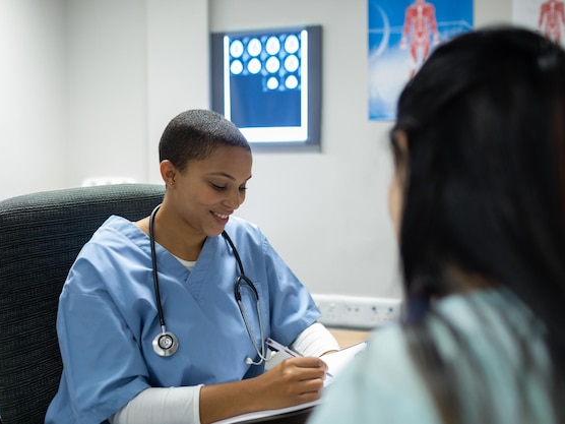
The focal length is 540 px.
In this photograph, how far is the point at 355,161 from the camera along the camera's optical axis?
207cm

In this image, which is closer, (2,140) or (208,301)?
(208,301)

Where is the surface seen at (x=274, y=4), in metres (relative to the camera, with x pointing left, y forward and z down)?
(0.03, 2.13, -0.82)

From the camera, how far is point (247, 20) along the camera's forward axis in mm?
2162

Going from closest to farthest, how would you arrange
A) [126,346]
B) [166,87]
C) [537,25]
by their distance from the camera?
[126,346] < [537,25] < [166,87]

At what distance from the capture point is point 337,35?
6.76 feet

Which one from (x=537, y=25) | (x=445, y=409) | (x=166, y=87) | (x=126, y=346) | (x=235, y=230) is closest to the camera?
(x=445, y=409)

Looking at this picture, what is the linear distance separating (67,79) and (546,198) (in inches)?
95.0

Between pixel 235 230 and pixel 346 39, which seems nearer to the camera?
pixel 235 230

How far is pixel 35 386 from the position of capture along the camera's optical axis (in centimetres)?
105

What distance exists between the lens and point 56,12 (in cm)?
236

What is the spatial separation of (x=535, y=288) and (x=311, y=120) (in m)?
1.74

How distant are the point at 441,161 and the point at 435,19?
5.72 feet

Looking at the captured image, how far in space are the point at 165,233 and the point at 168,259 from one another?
7 centimetres

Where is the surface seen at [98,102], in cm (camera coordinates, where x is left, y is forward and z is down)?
(82, 240, -49)

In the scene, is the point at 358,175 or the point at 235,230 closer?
the point at 235,230

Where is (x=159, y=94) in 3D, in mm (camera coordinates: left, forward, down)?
(516, 2248, -493)

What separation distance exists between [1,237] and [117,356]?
0.32 meters

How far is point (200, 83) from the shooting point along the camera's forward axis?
85.9 inches

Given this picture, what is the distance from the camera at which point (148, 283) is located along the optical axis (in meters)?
1.09

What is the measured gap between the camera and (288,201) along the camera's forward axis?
2.15 metres

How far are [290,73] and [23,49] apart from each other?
1086 millimetres

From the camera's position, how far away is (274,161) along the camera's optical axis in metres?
2.15
